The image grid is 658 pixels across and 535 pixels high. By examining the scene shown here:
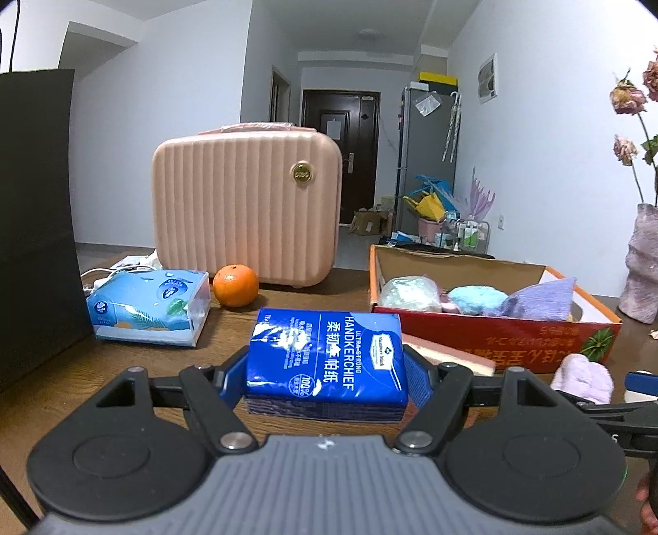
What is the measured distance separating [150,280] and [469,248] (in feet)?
6.119

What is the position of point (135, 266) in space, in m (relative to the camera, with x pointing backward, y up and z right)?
(-0.468, 0.016, -0.340)

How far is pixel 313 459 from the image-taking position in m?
0.054

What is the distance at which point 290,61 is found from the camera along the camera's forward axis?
3.415 metres

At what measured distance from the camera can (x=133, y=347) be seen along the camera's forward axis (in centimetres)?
29.2

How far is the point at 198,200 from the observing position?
1.395 feet

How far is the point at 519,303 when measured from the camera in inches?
11.88

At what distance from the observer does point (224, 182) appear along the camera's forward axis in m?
0.413

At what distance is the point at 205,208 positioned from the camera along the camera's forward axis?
42.9 centimetres

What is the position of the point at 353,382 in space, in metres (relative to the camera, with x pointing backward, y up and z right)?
(-0.121, -0.044, 0.011)

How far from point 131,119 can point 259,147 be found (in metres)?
3.114

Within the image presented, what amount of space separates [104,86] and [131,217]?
1.651 m

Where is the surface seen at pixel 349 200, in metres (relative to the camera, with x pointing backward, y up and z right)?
(-4.662, 1.154, 0.332)

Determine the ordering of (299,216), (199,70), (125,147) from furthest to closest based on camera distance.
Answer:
(125,147), (199,70), (299,216)

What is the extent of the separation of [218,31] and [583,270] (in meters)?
3.206

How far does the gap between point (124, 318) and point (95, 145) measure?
142.67 inches

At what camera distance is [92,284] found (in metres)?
0.435

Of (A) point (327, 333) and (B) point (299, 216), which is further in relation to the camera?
(B) point (299, 216)

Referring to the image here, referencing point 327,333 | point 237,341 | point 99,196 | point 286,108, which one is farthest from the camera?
point 286,108

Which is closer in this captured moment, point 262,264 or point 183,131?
point 262,264

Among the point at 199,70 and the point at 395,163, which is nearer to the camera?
the point at 199,70

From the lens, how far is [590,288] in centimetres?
80.7

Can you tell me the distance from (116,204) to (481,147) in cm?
356.1
